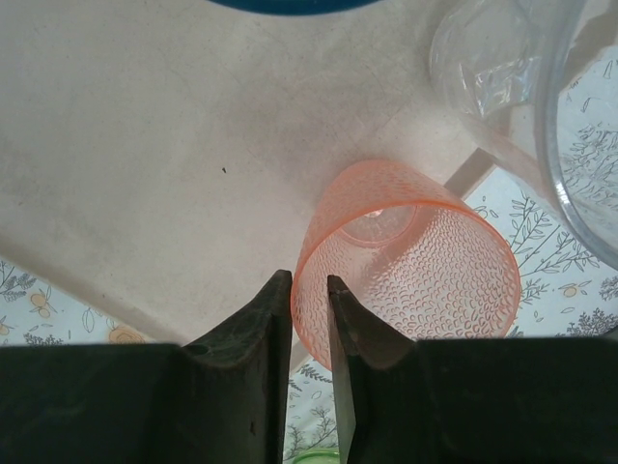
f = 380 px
If the orange dimpled tumbler at pixel column 415, row 261 were nudged away from the picture's centre line, which way would it travel, right or left?
Answer: right
In the unaltered camera image, is the orange dimpled tumbler at pixel column 415, row 261 to the right or left of the gripper?
Answer: right
